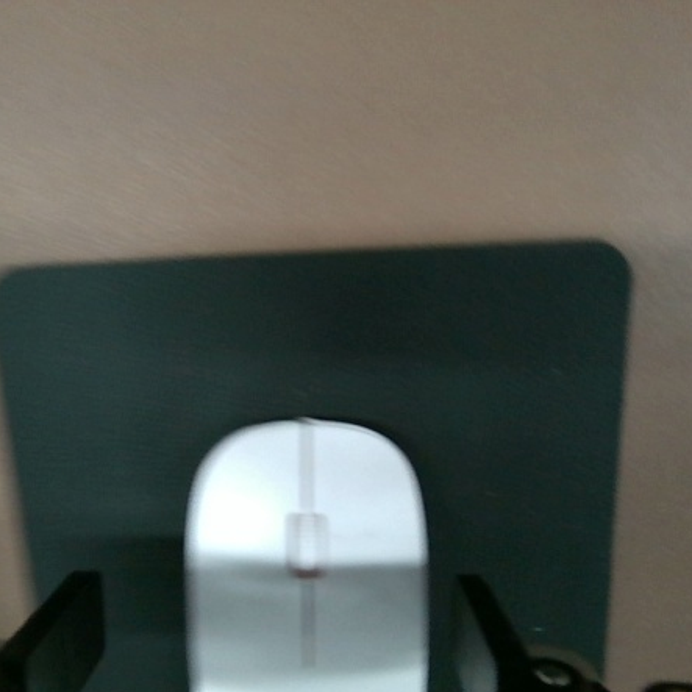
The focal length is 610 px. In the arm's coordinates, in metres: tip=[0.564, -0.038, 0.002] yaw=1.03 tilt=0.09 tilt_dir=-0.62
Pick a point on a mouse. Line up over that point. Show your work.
Mouse: at (308, 547)
Where the gripper would land: (277, 610)
Offset right in the image ≈ 0.008 m
Offset up in the image ≈ 0.021 m
Image right, in the arm's axes = (cos(yaw), sin(yaw)) = (cos(1.03), sin(1.03)) = (0.515, 0.857)
Image up, in the arm's axes = (-sin(yaw), cos(yaw)) = (-0.857, 0.515)
Move = offset right × image right + offset up × image up = 0.008 × (0.515, 0.857) + 0.021 × (-0.857, 0.515) = (-0.014, 0.018) m
Target = tip + move = (0.564, -0.038) + (-0.014, 0.018) = (0.550, -0.020) m
Length of the move = √((-0.014)² + 0.018²) = 0.023 m
Lined up before moving (within 0.02 m)? 0.023 ≥ 0.02, so no
